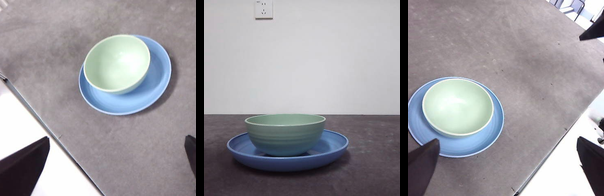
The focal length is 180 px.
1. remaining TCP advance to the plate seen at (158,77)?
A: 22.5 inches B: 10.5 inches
B: 10.5 inches
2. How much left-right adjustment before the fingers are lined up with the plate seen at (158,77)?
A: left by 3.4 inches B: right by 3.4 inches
B: right by 3.4 inches
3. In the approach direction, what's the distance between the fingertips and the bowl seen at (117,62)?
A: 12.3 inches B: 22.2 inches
A: 12.3 inches
